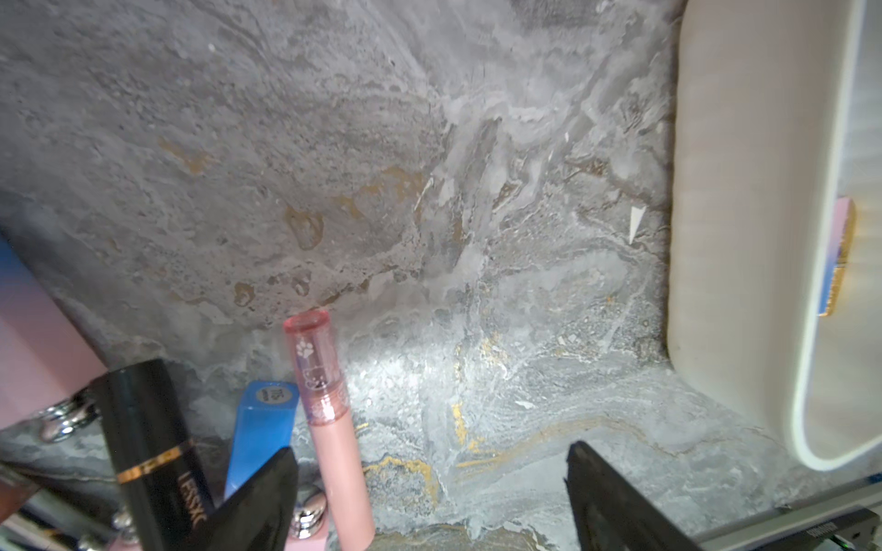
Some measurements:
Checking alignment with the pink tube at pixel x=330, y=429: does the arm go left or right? Left
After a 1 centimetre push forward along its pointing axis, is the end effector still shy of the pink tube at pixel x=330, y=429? Yes
